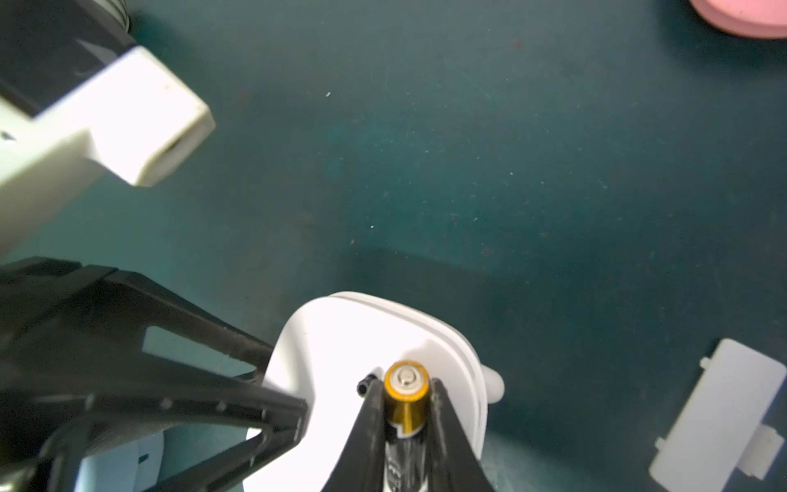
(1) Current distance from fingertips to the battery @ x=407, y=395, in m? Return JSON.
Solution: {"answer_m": 0.023}
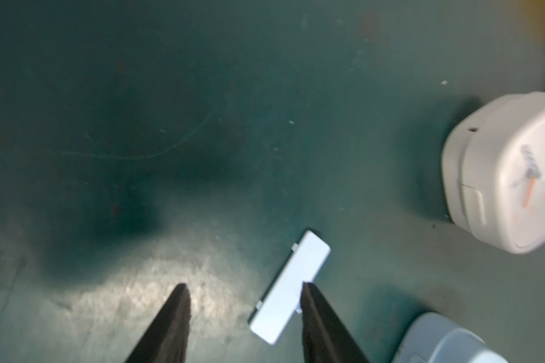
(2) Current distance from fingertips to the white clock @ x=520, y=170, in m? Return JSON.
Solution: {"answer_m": 0.176}
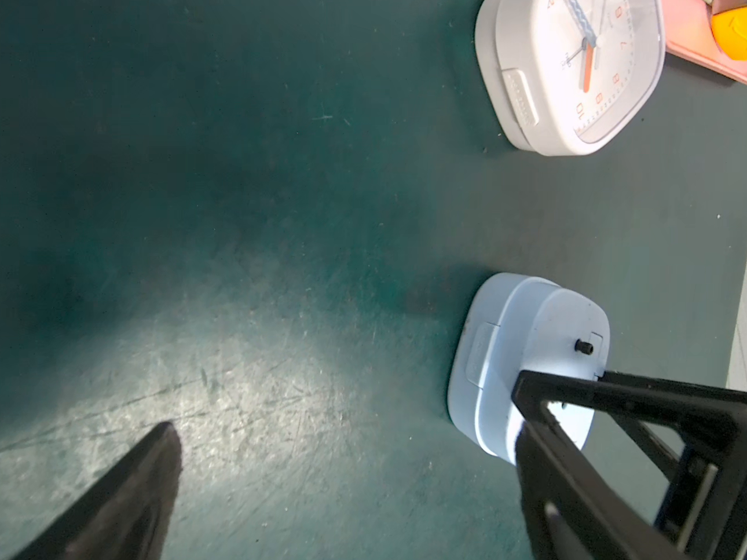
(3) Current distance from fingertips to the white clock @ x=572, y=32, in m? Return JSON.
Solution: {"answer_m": 0.181}
